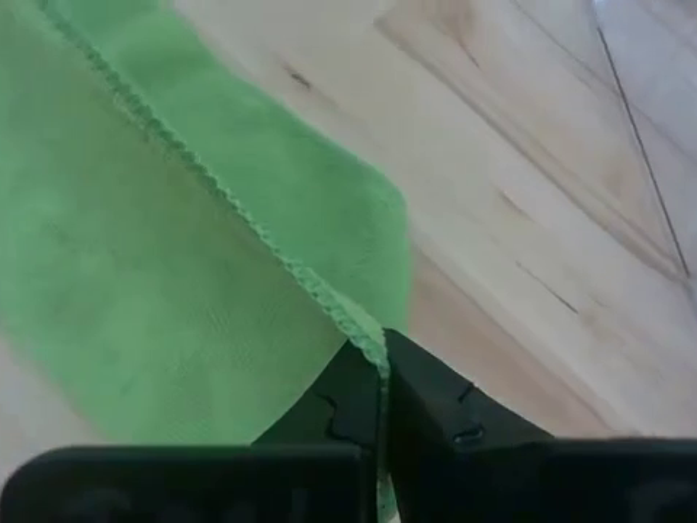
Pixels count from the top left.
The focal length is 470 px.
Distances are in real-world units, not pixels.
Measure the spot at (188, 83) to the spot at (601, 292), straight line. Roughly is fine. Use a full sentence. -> The straight-line distance between the spot at (188, 83) and the spot at (601, 292) is 22 centimetres.
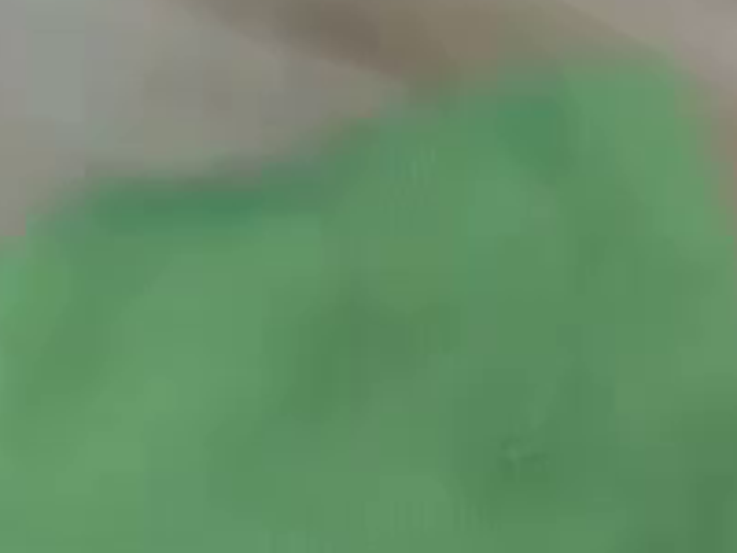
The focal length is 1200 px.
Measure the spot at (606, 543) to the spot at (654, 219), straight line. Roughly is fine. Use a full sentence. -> The straight-line distance between the spot at (606, 543) and the spot at (654, 219) is 6 centimetres.
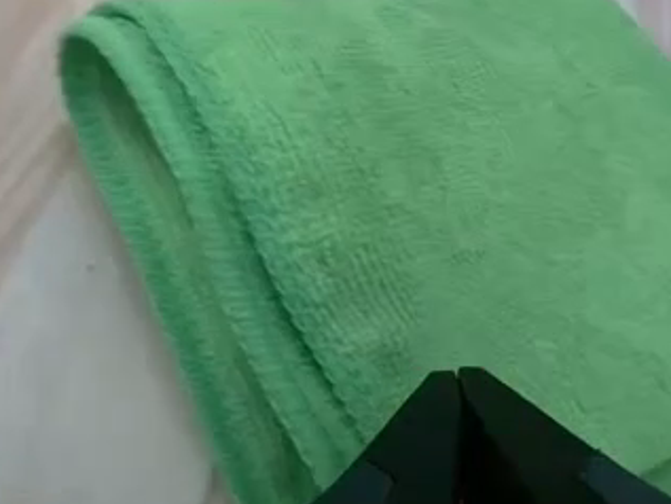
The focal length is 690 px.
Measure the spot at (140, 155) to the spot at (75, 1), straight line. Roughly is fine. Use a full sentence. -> The straight-line distance between the spot at (140, 155) and the spot at (75, 1) is 5 centimetres.
